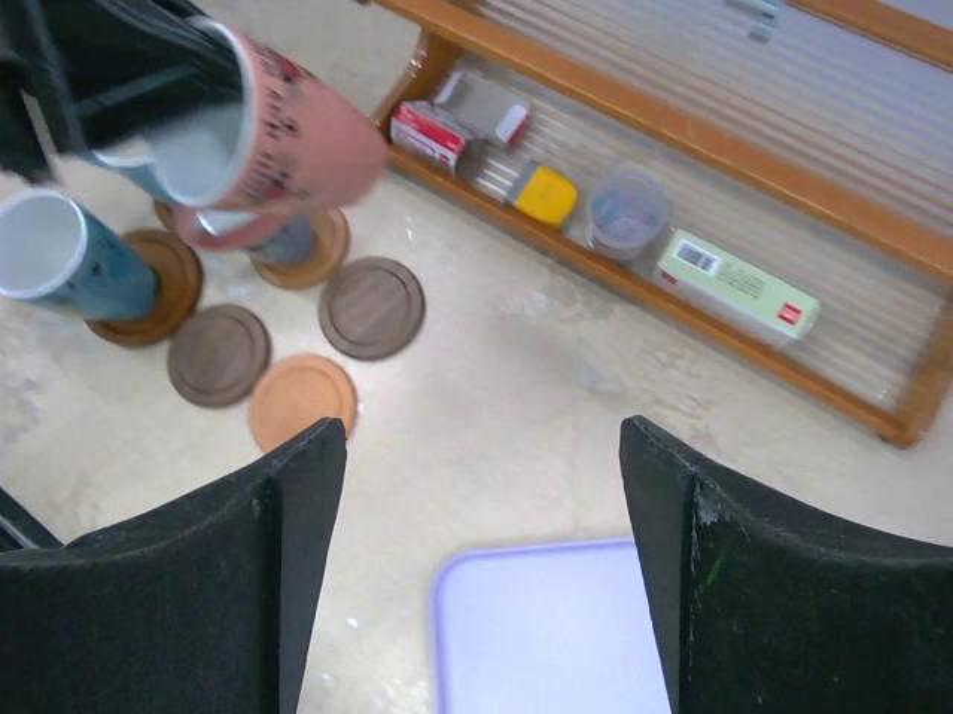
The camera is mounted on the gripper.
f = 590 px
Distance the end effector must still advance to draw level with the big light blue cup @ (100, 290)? 0.235 m
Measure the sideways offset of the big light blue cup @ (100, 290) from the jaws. Left 0.289 m
